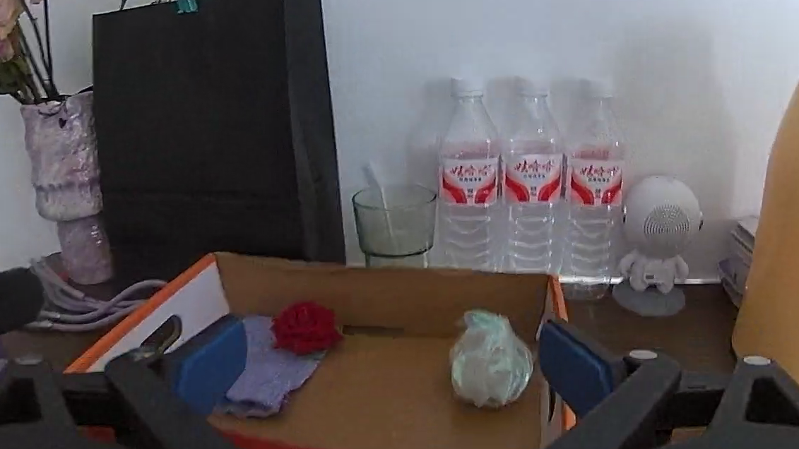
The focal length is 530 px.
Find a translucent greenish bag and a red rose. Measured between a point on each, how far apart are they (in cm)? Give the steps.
Translucent greenish bag: pixel (492, 362), depth: about 34.8 cm
Red rose: pixel (304, 327), depth: about 44.2 cm
Offset in the image plane: about 14.5 cm
Depth offset = 44.2 - 34.8 = 9.4 cm
Distance = sqrt(offset in the image plane^2 + depth offset^2) = sqrt(14.5^2 + 9.4^2) = 17.3 cm
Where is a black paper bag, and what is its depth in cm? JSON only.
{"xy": [214, 116], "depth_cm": 47.4}
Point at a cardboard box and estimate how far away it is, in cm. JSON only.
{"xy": [379, 397], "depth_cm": 39.2}
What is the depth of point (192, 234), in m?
0.516
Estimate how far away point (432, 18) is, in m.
0.513
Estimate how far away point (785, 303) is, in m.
0.334
